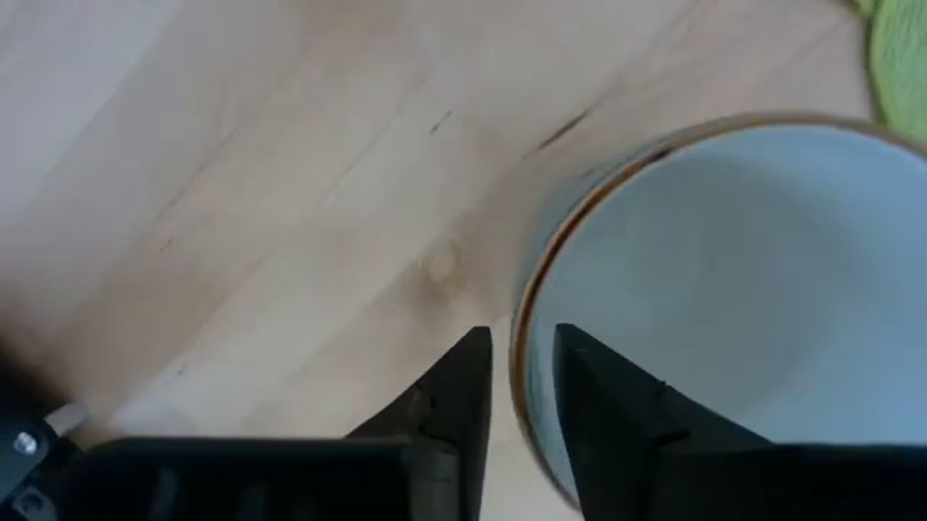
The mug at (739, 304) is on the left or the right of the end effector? Right
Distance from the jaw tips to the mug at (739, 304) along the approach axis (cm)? 6.5 cm
